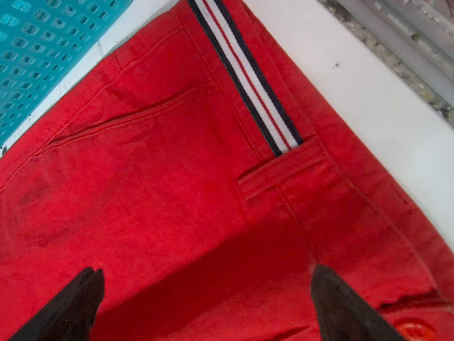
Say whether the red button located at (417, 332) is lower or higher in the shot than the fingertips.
In the shot, the red button located at (417, 332) appears lower than the fingertips.
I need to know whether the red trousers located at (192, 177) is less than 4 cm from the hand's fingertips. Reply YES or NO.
NO
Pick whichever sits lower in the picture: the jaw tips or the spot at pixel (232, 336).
The spot at pixel (232, 336) is lower in the picture.
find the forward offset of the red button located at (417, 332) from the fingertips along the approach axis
0.9 cm forward.
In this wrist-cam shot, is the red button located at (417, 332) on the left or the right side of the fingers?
My answer: right.
